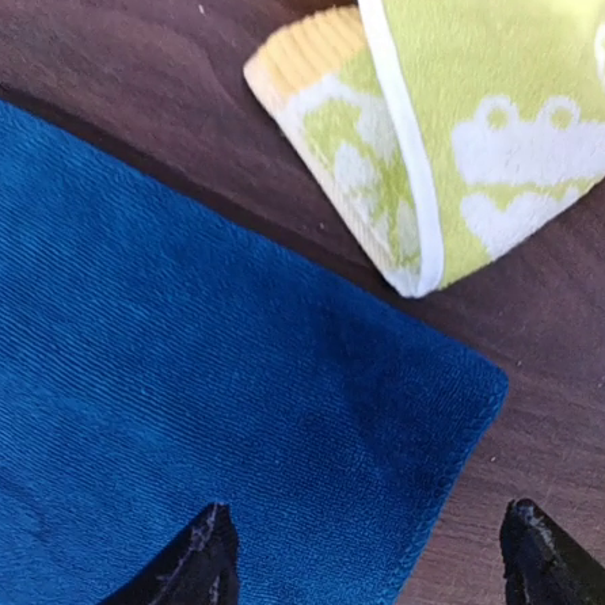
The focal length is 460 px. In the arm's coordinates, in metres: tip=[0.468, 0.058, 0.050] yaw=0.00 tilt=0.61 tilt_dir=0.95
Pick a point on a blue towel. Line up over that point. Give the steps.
Blue towel: pixel (137, 365)
Where the gripper would land: (325, 479)
Offset right in the image ≈ -0.051 m
Offset up in the image ≈ 0.036 m
Image right, in the arm's axes = (cos(yaw), sin(yaw)) = (cos(0.00), sin(0.00)) = (1.000, 0.000)
Image up, in the arm's axes = (-sin(yaw), cos(yaw)) = (0.000, 1.000)
Move = offset right × image right + offset up × image up = -0.051 × (1.000, 0.000) + 0.036 × (0.000, 1.000) = (-0.051, 0.036) m
Target = tip + move = (0.468, 0.058) + (-0.051, 0.036) = (0.417, 0.094) m
Length of the move = √((-0.051)² + 0.036²) = 0.062 m
Lined up to begin with (within 0.02 m)? 0.062 ≥ 0.02, so no
